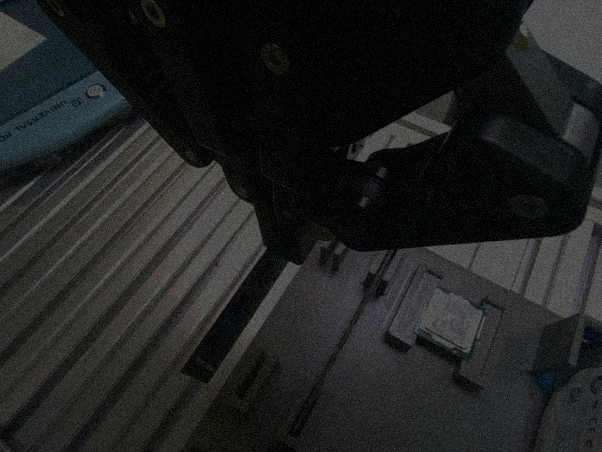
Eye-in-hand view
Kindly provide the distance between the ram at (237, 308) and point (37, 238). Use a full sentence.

The estimated distance from point (37, 238) to the ram at (237, 308) is 236 millimeters.

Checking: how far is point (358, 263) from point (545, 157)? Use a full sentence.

Measured point to point, point (358, 263) and point (545, 157) are 202 millimeters apart.

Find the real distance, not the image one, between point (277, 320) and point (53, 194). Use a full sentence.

Point (277, 320) and point (53, 194) are 218 millimeters apart.

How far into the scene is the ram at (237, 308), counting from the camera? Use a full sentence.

As far as I can tell, the ram at (237, 308) is 139 millimeters from the camera.

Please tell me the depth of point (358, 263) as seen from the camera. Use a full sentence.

In this image, the depth of point (358, 263) is roughly 263 millimeters.

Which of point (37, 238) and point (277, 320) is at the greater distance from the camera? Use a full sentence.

Between point (37, 238) and point (277, 320), the object deeper in the scene is point (37, 238).

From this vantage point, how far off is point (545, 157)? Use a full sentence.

Measured from the camera, point (545, 157) is 65 millimeters away.

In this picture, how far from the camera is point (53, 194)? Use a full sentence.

Point (53, 194) sits 306 millimeters from the camera.

